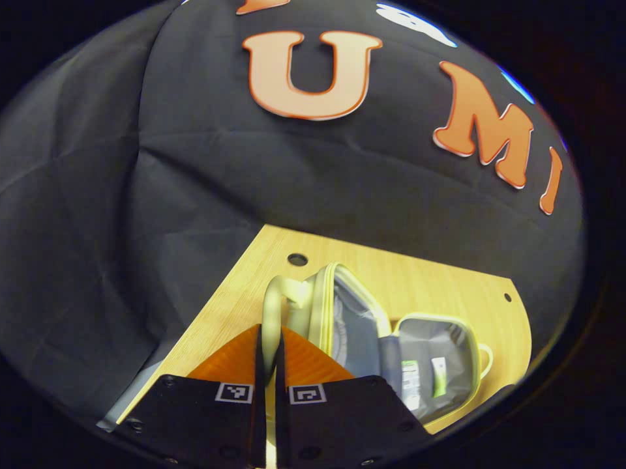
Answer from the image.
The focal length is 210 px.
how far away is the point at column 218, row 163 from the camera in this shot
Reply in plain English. The distance from the camera to the point at column 218, row 163 is 19.1 inches.
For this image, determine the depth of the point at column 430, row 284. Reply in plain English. The point at column 430, row 284 sits 21.8 inches from the camera.
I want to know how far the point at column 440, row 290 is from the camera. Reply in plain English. The photo places the point at column 440, row 290 at a depth of 20.9 inches.
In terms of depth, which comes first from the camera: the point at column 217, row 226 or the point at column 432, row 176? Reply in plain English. Measured from the camera, the closer of the point at column 217, row 226 and the point at column 432, row 176 is the point at column 432, row 176.
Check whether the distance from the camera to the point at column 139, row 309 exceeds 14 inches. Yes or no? Yes
